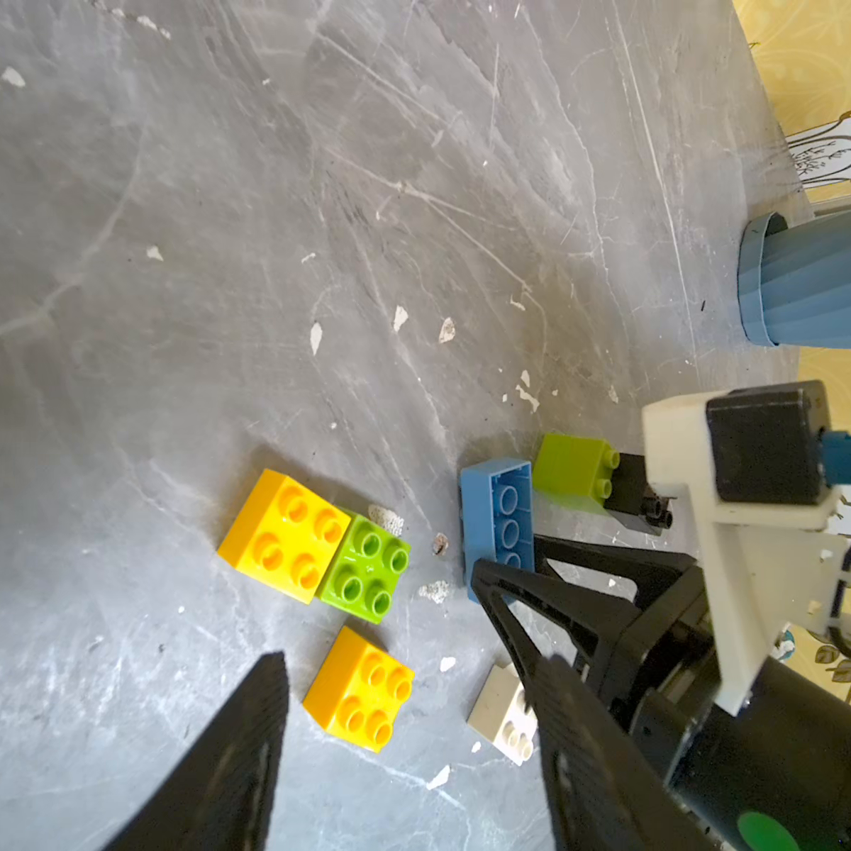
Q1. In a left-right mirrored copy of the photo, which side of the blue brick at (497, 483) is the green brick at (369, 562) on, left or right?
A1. right

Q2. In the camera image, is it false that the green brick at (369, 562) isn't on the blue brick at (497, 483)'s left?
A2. yes

